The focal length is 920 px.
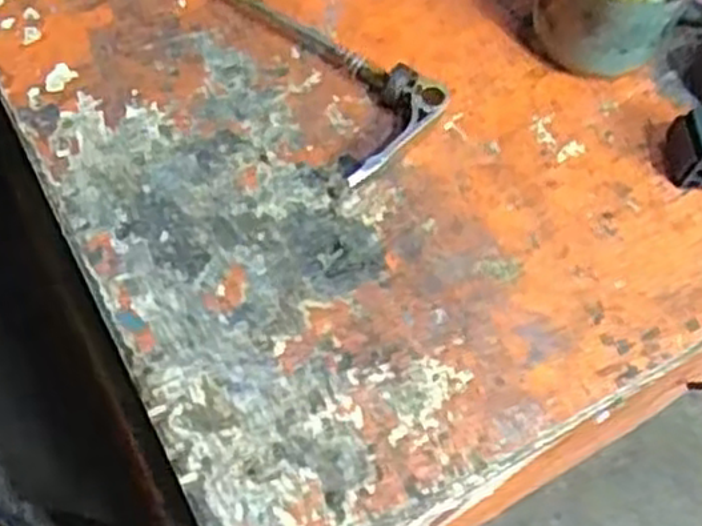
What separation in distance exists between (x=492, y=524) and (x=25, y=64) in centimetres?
58.0

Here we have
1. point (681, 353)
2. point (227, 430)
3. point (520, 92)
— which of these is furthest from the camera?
point (520, 92)

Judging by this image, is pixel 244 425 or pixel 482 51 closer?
pixel 244 425

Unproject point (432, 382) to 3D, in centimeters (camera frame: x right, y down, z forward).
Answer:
(3.0, 4.4, 35.7)

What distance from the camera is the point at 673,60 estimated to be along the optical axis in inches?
17.55

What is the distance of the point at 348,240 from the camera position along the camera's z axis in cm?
38.2

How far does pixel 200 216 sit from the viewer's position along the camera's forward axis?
14.89 inches

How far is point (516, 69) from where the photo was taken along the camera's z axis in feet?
1.404

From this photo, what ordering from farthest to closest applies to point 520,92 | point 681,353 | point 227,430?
1. point 520,92
2. point 681,353
3. point 227,430

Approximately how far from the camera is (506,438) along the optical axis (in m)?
0.350

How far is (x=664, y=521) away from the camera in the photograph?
838mm

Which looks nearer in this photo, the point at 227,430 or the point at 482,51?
the point at 227,430

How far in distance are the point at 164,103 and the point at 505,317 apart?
0.173 m

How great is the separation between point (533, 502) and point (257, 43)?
0.552m

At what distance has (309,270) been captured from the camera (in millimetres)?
374

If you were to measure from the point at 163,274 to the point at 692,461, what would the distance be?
642 mm

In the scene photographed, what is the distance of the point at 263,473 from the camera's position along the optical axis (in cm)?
33.5

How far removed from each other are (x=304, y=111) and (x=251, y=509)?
17.3cm

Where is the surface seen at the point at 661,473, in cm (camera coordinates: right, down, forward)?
(27.2, 18.2, 85.2)

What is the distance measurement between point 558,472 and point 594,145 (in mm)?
499

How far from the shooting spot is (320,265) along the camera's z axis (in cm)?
37.6

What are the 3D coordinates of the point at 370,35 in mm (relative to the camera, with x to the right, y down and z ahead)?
(9, -109, 430)

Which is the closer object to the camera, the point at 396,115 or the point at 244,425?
the point at 244,425
